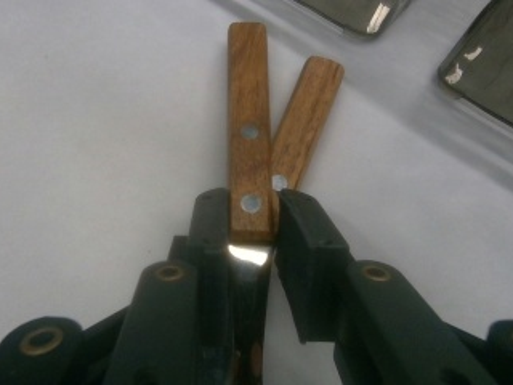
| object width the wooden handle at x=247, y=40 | 1.1 cm |
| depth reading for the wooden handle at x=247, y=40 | 11.7 cm |
